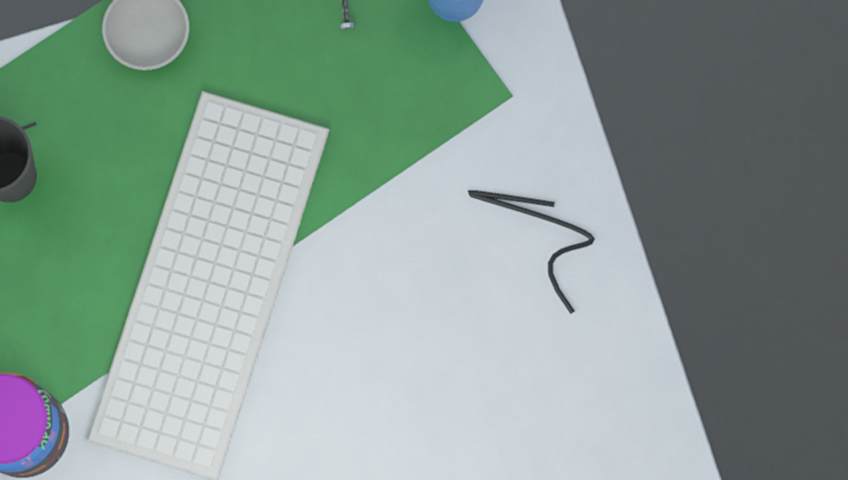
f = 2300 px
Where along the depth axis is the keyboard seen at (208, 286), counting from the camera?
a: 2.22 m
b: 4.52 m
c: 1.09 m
a
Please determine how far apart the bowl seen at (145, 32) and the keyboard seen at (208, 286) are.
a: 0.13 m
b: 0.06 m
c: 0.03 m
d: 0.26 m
d
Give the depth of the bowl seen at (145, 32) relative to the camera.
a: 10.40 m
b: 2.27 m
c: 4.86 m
b
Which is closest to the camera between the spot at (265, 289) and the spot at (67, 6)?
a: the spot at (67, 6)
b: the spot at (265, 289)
b
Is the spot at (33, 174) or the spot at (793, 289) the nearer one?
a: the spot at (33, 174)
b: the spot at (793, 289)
a
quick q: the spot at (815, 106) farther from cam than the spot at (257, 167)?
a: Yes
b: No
a
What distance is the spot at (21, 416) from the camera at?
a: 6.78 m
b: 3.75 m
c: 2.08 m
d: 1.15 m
c
